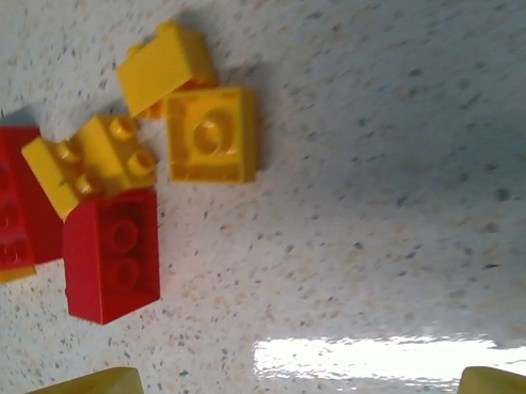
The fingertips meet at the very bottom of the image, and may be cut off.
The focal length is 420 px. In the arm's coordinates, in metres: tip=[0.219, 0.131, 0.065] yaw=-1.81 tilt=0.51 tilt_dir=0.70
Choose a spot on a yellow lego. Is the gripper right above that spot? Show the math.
Yellow lego: pixel (161, 67)
Where the gripper would land: (367, 306)
Error right in the image ≈ -0.069 m
Error up in the image ≈ 0.083 m
Image right, in the arm's axes = (cos(yaw), sin(yaw)) = (cos(-1.81), sin(-1.81)) = (-0.237, -0.972)
Image up, in the arm's axes = (-sin(yaw), cos(yaw)) = (0.972, -0.237)
Move = error right · image right + error up · image up = -0.069 · (-0.237, -0.972) + 0.083 · (0.972, -0.237) = (0.097, 0.047) m
New position = tip + move = (0.219, 0.131) + (0.097, 0.047) = (0.316, 0.178) m
Length of the move = √(0.097² + 0.047²) = 0.108 m
Lined up (within 0.02 m)? 0.108 ≥ 0.02, so no
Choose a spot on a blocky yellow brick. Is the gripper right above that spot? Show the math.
Blocky yellow brick: pixel (211, 122)
Where the gripper would land: (367, 306)
Error right in the image ≈ -0.052 m
Error up in the image ≈ 0.065 m
Image right, in the arm's axes = (cos(yaw), sin(yaw)) = (cos(-1.81), sin(-1.81)) = (-0.237, -0.972)
Image up, in the arm's axes = (-sin(yaw), cos(yaw)) = (0.972, -0.237)
Move = error right · image right + error up · image up = -0.052 · (-0.237, -0.972) + 0.065 · (0.972, -0.237) = (0.076, 0.035) m
New position = tip + move = (0.219, 0.131) + (0.076, 0.035) = (0.295, 0.166) m
Length of the move = √(0.076² + 0.035²) = 0.084 m
Lined up (within 0.02 m)? 0.084 ≥ 0.02, so no
